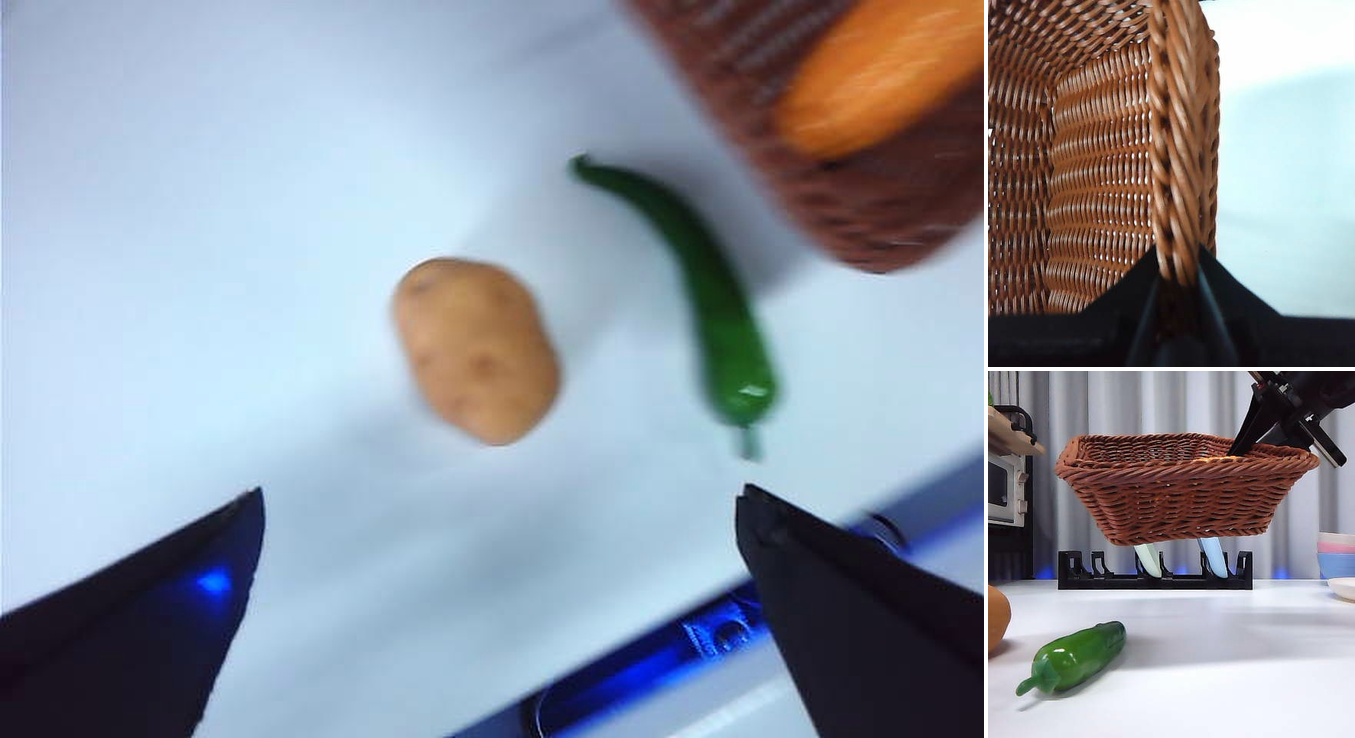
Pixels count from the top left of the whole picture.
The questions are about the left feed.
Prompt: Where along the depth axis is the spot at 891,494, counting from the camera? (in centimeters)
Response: 31.8 centimeters.

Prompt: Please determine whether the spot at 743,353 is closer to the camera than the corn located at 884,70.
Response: no

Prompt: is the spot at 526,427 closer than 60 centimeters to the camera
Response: yes

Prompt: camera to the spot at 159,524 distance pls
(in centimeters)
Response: Somewhere near 33.8 centimeters.

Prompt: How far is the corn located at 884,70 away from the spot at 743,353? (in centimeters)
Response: About 11.9 centimeters apart.

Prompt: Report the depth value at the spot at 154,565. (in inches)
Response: Approximately 3.1 inches.

